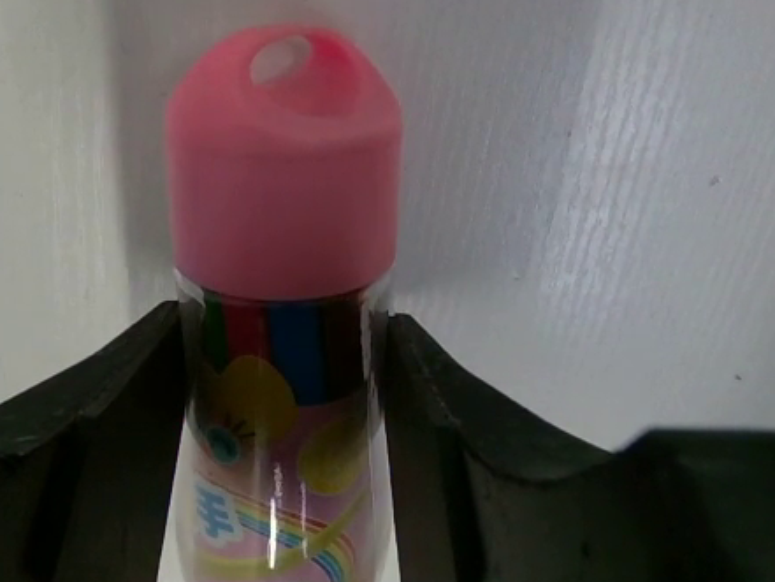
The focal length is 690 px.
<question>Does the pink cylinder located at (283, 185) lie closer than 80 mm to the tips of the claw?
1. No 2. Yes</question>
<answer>2</answer>
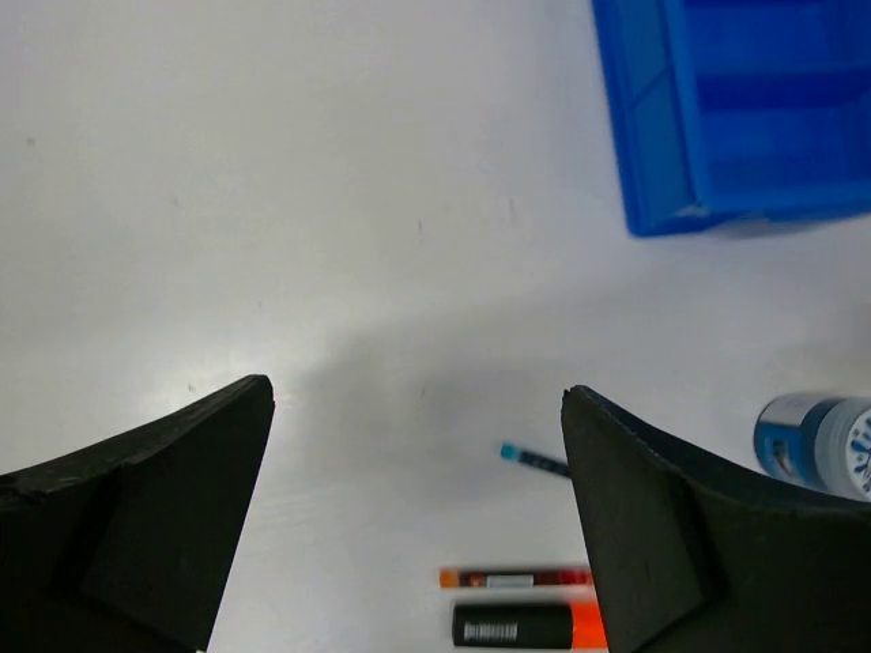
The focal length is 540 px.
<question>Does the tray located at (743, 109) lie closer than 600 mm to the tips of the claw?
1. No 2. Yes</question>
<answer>2</answer>
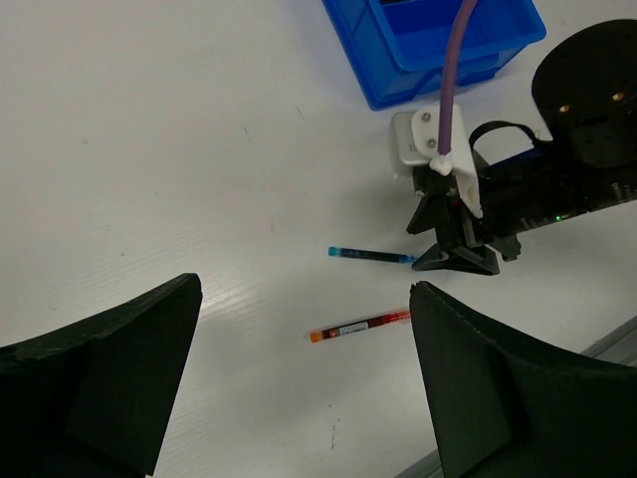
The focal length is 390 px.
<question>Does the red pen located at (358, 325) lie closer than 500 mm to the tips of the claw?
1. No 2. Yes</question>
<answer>2</answer>
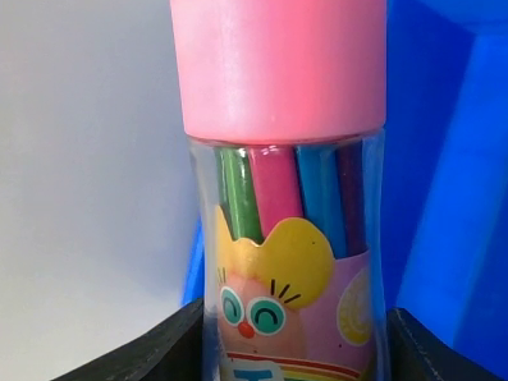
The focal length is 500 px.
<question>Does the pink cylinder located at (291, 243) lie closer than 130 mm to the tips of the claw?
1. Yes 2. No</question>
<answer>1</answer>
